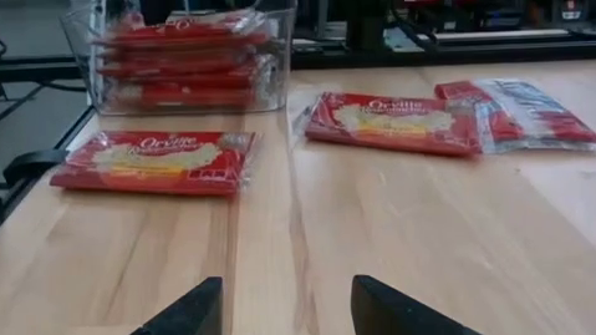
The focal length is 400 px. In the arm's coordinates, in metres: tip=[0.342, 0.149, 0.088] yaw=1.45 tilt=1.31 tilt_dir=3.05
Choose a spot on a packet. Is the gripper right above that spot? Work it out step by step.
Packet: at (190, 163)
Going straight down, the gripper lands: below the image
Gap right in the image ~ -0.066 m
Gap up in the image ~ 0.223 m
Image right, in the arm's axes = (cos(yaw), sin(yaw)) = (cos(1.45), sin(1.45)) = (0.121, 0.993)
Image up, in the arm's axes = (-sin(yaw), cos(yaw)) = (-0.993, 0.121)
Move = gap right * image right + gap up * image up = -0.066 * (0.121, 0.993) + 0.223 * (-0.993, 0.121) = (-0.229, -0.039) m
New position = tip + move = (0.342, 0.149) + (-0.229, -0.039) = (0.113, 0.110) m
Distance to move = sqrt((-0.229)**2 + (-0.039)**2) = 0.232 m
Lined up (within 0.02 m)? 0.232 >= 0.02, so no
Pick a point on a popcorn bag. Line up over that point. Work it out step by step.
Popcorn bag: at (525, 121)
Going straight down, the gripper lands: below the image
Gap right in the image ~ 0.239 m
Gap up in the image ~ 0.278 m
Image right, in the arm's axes = (cos(yaw), sin(yaw)) = (cos(1.45), sin(1.45)) = (0.121, 0.993)
Image up, in the arm's axes = (-sin(yaw), cos(yaw)) = (-0.993, 0.121)
Move = gap right * image right + gap up * image up = 0.239 * (0.121, 0.993) + 0.278 * (-0.993, 0.121) = (-0.247, 0.271) m
New position = tip + move = (0.342, 0.149) + (-0.247, 0.271) = (0.095, 0.420) m
Distance to move = sqrt((-0.247)**2 + 0.271**2) = 0.367 m
Already lined up (within 0.02 m)? 0.367 >= 0.02, so no
